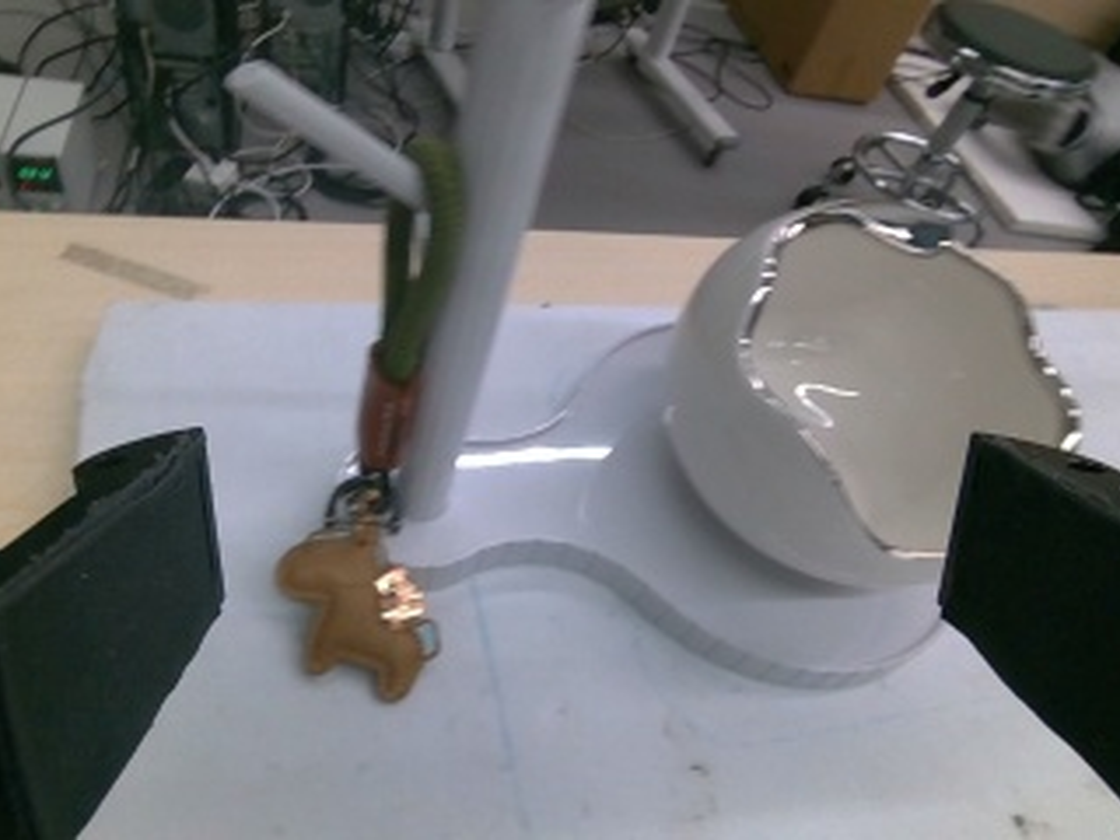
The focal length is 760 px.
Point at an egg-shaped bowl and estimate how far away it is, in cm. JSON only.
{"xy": [855, 411], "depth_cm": 31.0}
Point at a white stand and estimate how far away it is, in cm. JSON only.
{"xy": [498, 246], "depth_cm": 17.4}
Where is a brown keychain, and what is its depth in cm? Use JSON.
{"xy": [358, 607], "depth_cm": 23.9}
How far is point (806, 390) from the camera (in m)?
0.313
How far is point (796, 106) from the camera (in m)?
2.098
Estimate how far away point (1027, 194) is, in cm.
190.2
